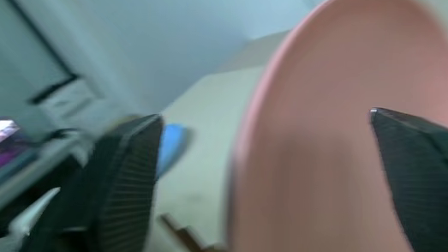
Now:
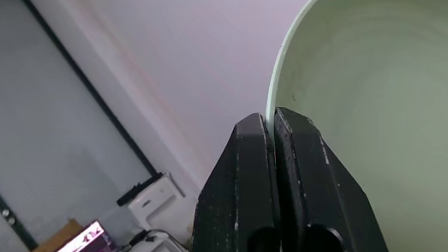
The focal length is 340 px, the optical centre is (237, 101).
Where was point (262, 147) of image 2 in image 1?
on the gripper
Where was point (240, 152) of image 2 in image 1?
on the gripper
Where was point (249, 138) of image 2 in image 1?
on the gripper
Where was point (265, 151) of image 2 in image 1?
on the gripper
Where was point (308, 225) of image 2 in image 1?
on the gripper
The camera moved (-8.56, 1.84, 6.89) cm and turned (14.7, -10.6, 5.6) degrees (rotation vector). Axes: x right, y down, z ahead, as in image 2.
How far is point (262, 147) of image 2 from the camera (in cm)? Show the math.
Match in image 1: it moves with the camera, so can't triangulate
Estimated depth ≈ 7.5 cm
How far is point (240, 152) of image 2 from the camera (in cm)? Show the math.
Match in image 1: it moves with the camera, so can't triangulate
Estimated depth ≈ 7.3 cm
